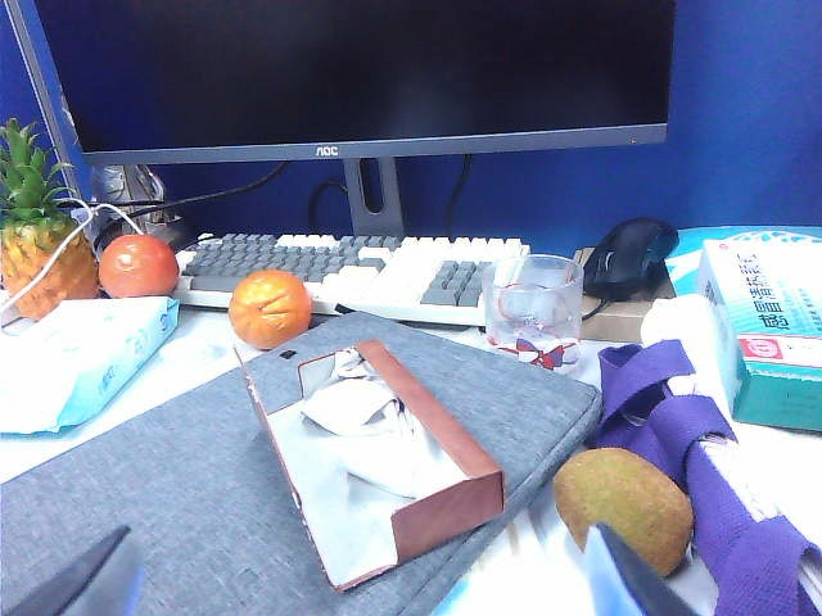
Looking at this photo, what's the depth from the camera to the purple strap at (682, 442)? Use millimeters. Approximately 306 millimeters.
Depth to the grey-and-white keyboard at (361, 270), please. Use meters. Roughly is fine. Depth: 0.63 meters.
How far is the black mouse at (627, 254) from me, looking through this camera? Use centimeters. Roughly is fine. The black mouse at (627, 254) sits about 52 centimeters away.
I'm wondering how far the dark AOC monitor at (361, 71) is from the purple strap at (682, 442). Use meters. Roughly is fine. Straight line: 0.41 meters.
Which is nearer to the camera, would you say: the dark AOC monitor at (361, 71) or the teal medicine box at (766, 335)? Looks like the teal medicine box.
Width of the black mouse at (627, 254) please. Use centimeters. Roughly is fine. Probably around 7 centimeters.
